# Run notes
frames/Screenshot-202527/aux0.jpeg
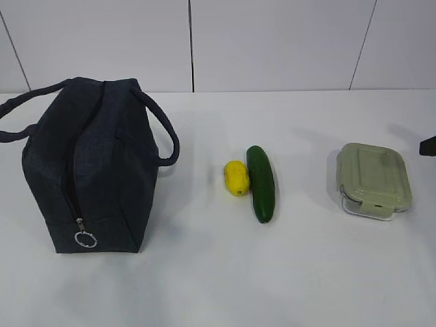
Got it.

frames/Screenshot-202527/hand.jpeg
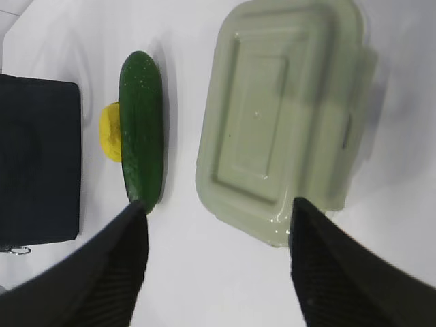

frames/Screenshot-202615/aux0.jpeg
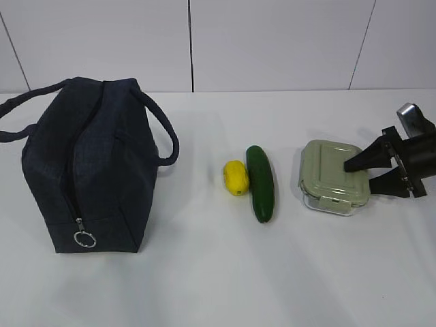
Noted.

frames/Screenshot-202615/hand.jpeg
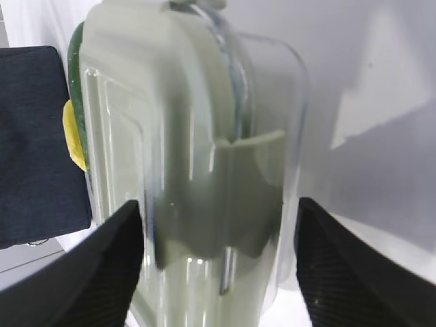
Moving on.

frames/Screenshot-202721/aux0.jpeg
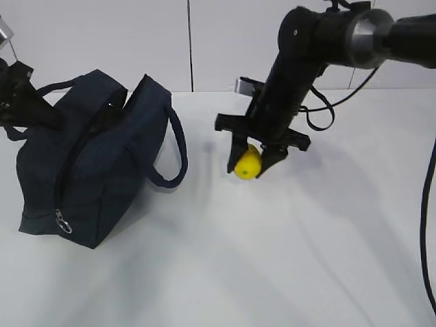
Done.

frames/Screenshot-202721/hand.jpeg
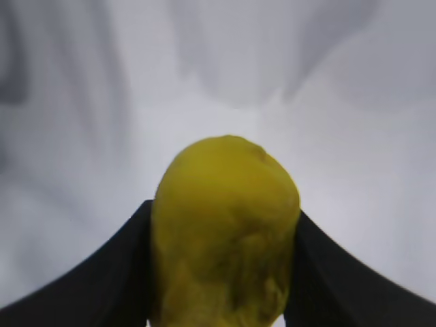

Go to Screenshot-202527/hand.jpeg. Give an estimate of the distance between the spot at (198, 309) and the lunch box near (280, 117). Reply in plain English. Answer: 21.5 cm
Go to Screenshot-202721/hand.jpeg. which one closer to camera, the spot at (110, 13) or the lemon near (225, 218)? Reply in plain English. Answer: That's the lemon near (225, 218).
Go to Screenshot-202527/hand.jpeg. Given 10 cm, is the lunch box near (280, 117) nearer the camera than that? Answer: no
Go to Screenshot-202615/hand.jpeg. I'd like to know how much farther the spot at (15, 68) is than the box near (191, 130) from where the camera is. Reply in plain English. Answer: About 28.8 cm.
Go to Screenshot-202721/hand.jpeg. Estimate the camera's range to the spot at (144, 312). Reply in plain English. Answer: Close to 9.3 cm.
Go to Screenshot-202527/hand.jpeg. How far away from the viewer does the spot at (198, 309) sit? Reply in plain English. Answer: Somewhere near 31.1 cm.
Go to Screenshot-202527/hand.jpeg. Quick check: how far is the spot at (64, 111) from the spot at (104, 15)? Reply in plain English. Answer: Close to 14.6 cm.
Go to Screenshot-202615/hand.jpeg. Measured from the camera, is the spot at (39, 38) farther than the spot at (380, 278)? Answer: yes
